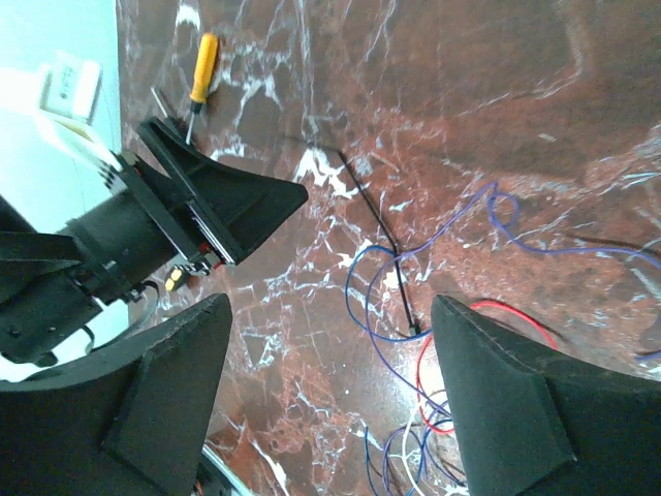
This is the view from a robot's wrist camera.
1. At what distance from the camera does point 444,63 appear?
10.7 inches
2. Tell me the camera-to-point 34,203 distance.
25.8 inches
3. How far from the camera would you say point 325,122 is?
13.9 inches
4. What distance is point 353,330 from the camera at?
14.0 inches
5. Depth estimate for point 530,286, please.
9.8 inches
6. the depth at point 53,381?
2.7 inches
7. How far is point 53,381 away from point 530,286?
9.8 inches
